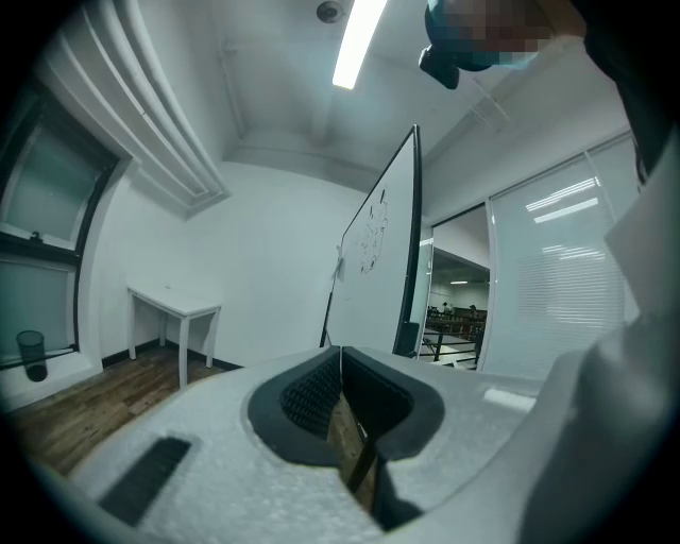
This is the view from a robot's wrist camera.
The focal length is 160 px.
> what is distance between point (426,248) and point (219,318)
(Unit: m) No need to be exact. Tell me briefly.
It comes to 2.8 metres.
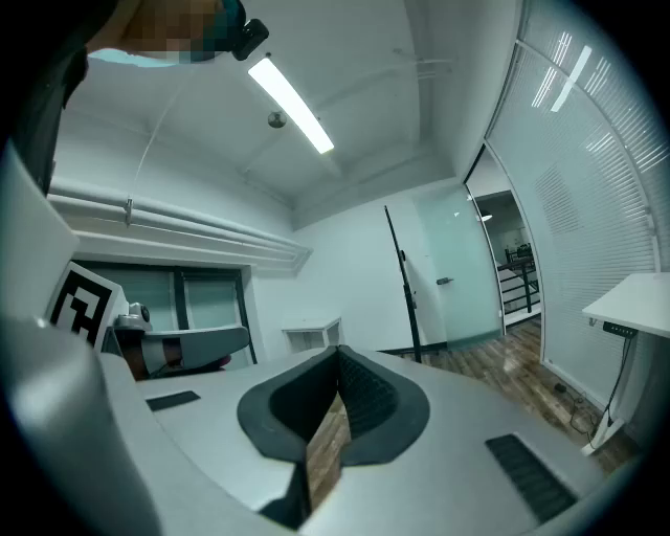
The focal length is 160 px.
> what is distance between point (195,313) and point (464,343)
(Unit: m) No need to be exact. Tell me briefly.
It comes to 3.7 metres.
